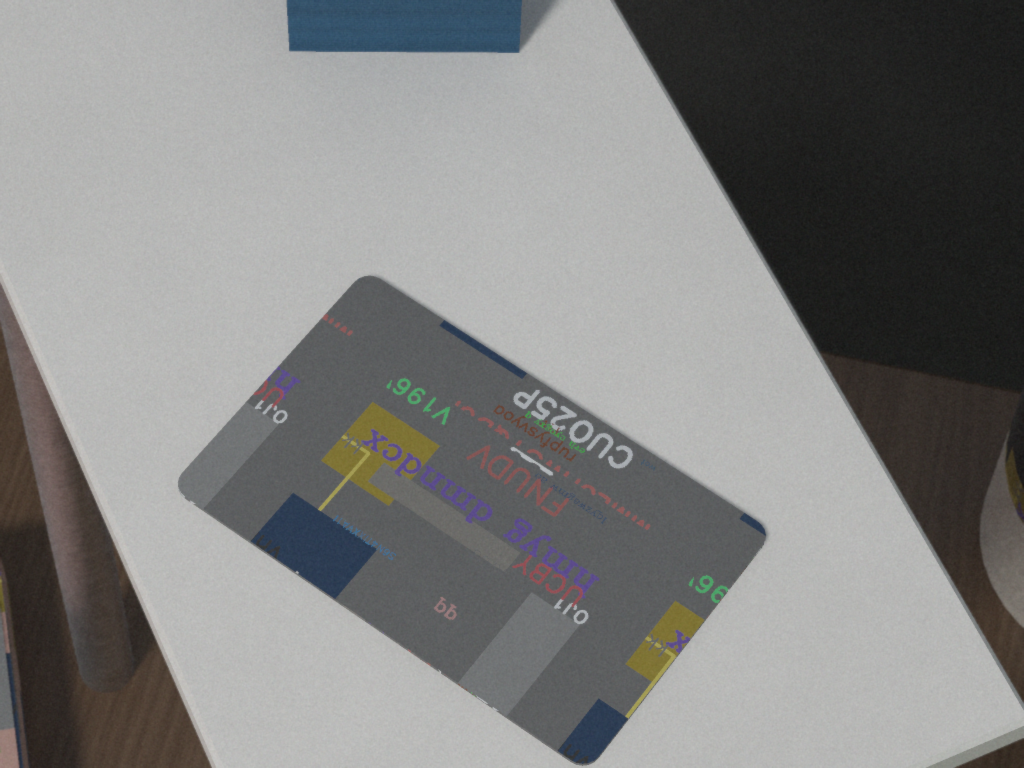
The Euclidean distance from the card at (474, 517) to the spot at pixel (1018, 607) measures 31.9 centimeters.
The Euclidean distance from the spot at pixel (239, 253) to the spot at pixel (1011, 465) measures 29.4 centimeters.
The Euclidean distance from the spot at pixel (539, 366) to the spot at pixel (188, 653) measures 8.0 centimeters.
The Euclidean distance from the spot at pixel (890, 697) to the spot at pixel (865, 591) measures 1.9 centimeters.
